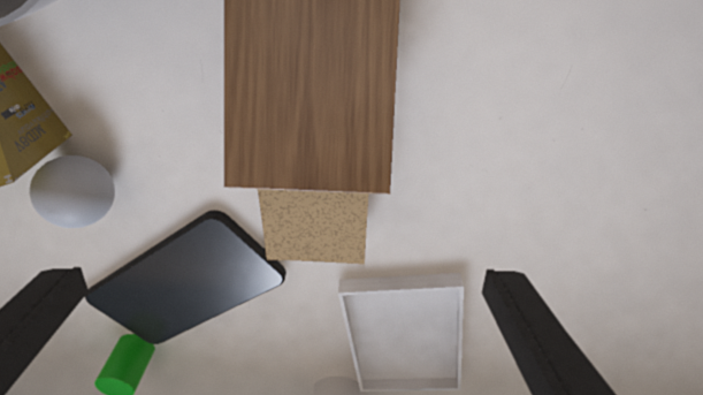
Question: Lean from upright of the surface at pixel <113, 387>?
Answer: 90°

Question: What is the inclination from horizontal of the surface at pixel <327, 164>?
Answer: 30°

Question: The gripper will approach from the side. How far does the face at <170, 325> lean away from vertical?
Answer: 90°

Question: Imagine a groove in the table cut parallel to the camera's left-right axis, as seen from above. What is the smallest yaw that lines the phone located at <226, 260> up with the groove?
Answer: 35°

